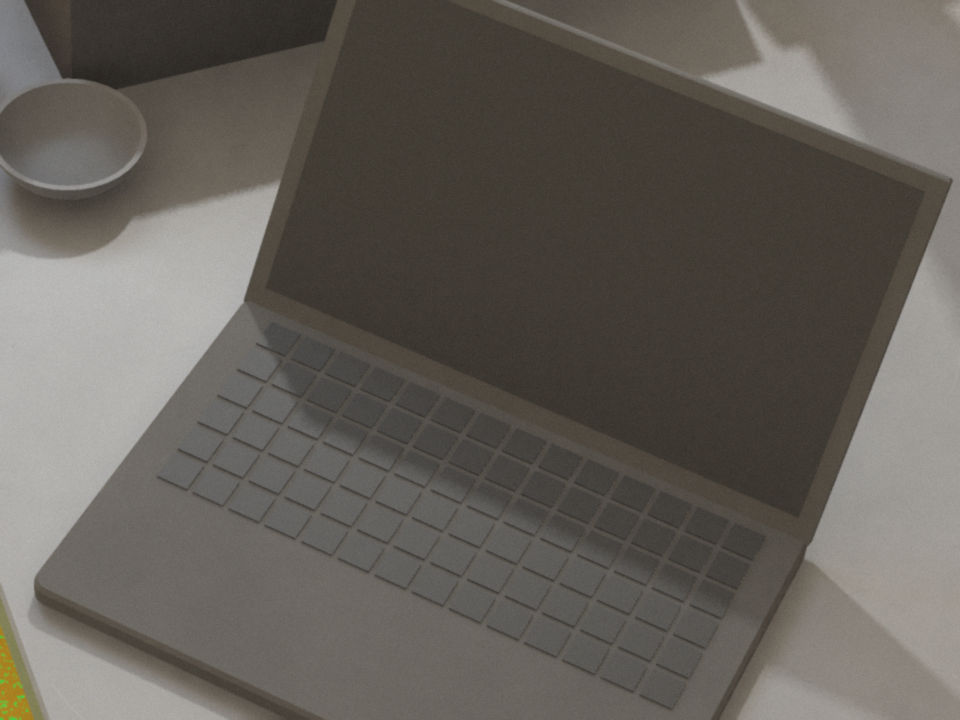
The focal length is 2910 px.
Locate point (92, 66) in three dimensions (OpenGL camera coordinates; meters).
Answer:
(-0.202, 0.153, -1.515)

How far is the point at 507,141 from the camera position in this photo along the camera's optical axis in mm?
1369

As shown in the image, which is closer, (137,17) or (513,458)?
(513,458)

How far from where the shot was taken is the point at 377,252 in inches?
55.18

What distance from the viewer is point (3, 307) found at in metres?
1.429

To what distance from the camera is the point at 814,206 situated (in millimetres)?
1327

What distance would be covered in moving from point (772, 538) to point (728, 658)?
74 millimetres

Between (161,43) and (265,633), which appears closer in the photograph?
(265,633)

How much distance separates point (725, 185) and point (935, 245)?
0.215 meters

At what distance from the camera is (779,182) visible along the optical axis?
133.0 cm

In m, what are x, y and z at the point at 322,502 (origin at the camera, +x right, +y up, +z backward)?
(-0.073, -0.066, -1.352)

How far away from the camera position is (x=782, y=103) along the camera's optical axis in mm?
1573

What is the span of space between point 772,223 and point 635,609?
18.8 cm

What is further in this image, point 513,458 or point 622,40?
point 622,40

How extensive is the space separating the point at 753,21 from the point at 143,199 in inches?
14.34

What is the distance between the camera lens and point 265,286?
1.425 m

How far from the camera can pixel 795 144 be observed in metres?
1.324
